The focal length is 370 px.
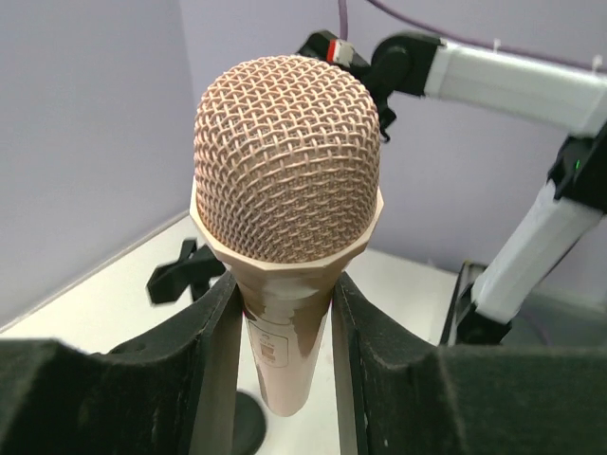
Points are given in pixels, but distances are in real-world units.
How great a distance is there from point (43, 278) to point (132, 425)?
2.771 ft

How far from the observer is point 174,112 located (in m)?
0.928

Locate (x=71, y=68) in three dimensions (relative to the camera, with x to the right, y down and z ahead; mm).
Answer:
(-434, -302, 679)

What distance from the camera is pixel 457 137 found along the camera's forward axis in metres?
0.735

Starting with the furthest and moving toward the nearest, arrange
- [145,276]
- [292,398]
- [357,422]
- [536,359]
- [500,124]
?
[145,276] → [500,124] → [292,398] → [357,422] → [536,359]

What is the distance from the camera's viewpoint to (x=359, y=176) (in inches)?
3.23

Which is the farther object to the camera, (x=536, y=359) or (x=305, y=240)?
(x=305, y=240)

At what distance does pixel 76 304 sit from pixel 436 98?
2.420 ft

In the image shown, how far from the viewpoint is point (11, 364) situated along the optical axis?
1.28 inches

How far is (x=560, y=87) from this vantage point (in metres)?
0.364

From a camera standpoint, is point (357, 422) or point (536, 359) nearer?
point (536, 359)

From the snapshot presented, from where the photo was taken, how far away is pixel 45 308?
714mm

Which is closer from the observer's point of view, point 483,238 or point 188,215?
point 483,238

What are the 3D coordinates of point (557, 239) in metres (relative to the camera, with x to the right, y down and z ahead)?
(0.297, 0.009, 0.435)

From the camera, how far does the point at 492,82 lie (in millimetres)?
381

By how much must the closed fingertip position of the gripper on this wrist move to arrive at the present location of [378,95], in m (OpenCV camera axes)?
(0.086, -0.169, 0.257)

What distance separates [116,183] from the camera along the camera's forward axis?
0.829 metres

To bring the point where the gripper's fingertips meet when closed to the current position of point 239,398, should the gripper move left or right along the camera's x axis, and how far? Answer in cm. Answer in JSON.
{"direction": "left", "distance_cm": 9.4}

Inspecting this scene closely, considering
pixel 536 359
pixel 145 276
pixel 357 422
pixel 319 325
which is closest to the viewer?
pixel 536 359

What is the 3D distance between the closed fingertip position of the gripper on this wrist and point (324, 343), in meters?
0.542

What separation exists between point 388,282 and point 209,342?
2.471ft

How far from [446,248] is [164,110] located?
0.753m

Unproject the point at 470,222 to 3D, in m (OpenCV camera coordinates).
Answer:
(0.361, -0.021, 0.809)

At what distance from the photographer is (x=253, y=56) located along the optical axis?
0.846 m

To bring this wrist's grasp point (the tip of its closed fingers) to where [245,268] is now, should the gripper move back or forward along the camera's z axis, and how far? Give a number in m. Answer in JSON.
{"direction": "back", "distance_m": 0.058}

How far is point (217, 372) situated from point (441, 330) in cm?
67.9

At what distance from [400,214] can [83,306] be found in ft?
2.302
